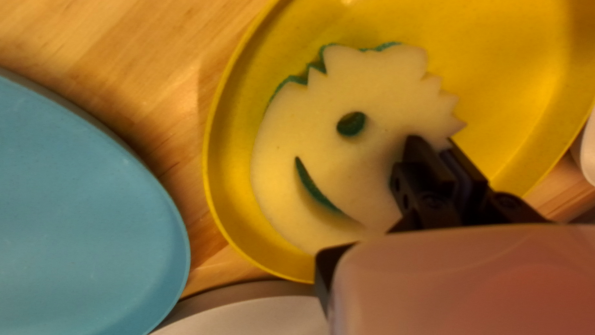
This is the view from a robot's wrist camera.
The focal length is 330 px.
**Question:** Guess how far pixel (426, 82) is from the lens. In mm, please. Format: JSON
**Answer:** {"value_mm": 138}

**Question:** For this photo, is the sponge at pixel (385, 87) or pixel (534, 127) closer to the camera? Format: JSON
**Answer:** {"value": "sponge at pixel (385, 87)"}

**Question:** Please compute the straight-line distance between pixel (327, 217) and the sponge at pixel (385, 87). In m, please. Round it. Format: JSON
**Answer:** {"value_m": 0.07}

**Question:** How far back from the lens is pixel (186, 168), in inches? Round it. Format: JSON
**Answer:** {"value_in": 7}

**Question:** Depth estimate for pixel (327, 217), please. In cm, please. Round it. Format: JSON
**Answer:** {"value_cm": 17}

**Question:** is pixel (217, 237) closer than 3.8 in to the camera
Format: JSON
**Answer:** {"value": false}

